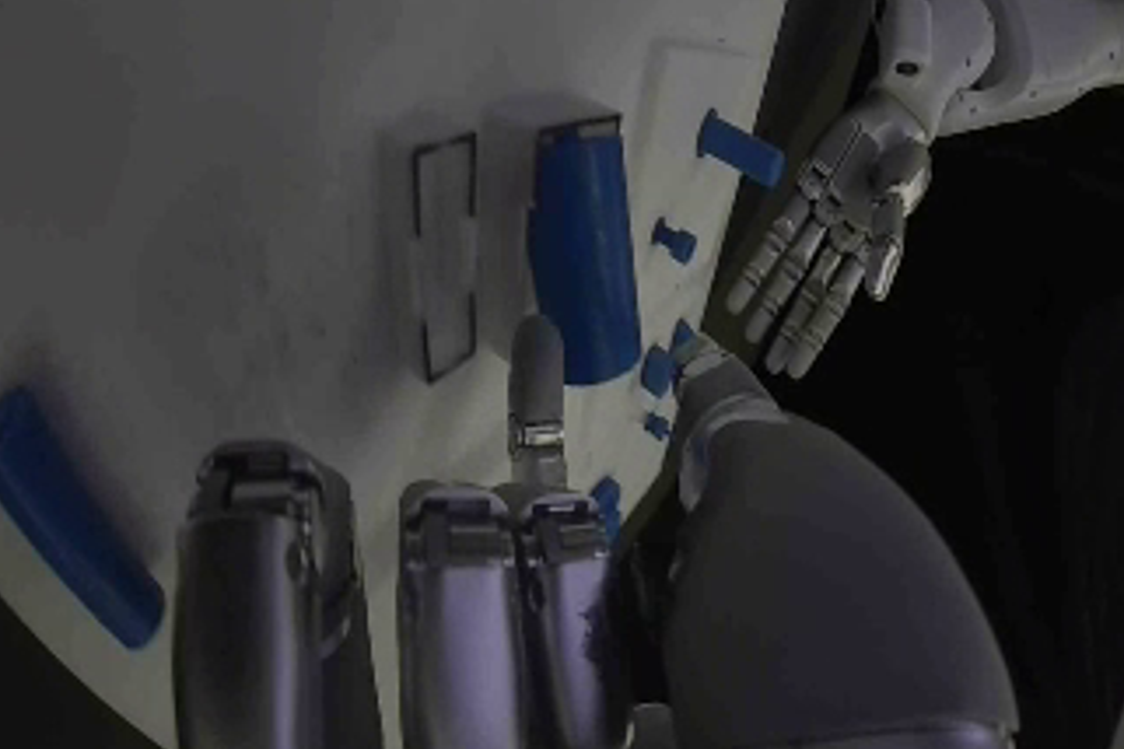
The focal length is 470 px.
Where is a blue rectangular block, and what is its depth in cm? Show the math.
Pixel: (590, 243)
Edge pixels: (529, 257), (630, 249)
Size in the image = √((630 - 529)² + (257 - 249)²) = 101 px
Actual size ≈ 2.9 cm
Distance = focal length × actual size / size in the image = 470 × 2.9 / 101 = 13.5 cm
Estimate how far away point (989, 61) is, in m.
0.273
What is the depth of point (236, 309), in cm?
7.5
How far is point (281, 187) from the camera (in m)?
0.074
